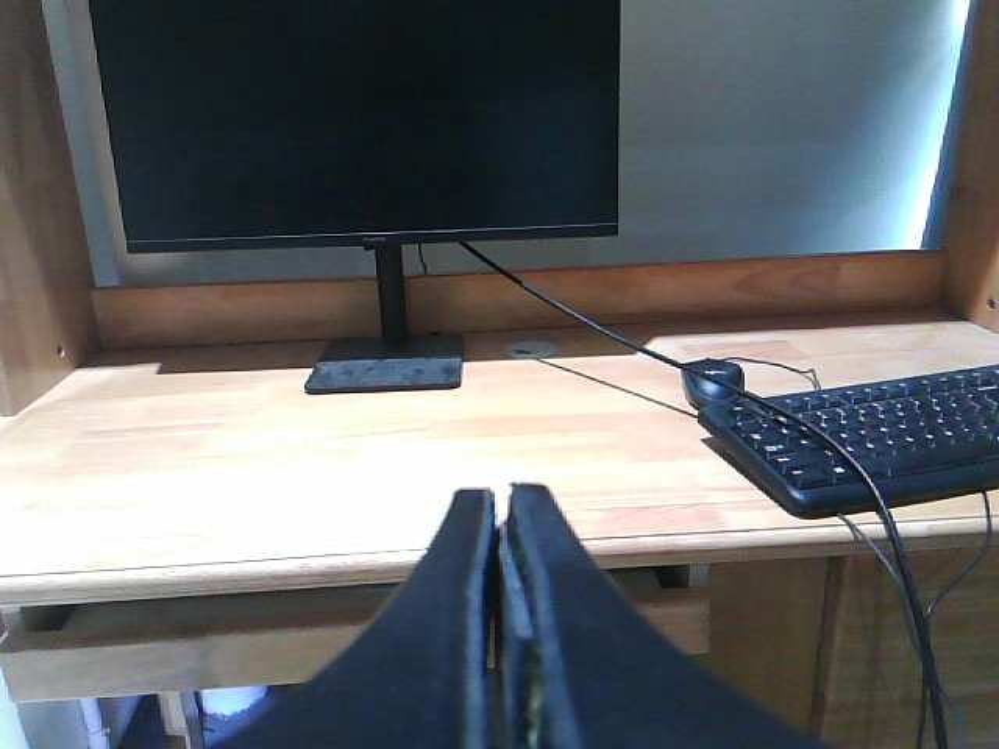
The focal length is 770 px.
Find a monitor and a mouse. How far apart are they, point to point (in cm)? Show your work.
Monitor: pixel (361, 117), depth ≈ 84.5 cm
Mouse: pixel (717, 379), depth ≈ 77.0 cm
Offset across the image ≈ 46.3 cm
Depth offset = 84.5 − 77.0 = 7.5 cm
Straight-line distance = √(offset across the image² + depth offset²) = √(46.3² + 7.5²) = 46.9 cm
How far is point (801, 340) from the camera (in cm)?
99.5
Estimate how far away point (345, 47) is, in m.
0.820
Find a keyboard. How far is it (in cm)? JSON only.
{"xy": [874, 439], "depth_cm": 65.4}
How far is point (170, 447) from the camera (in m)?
0.746
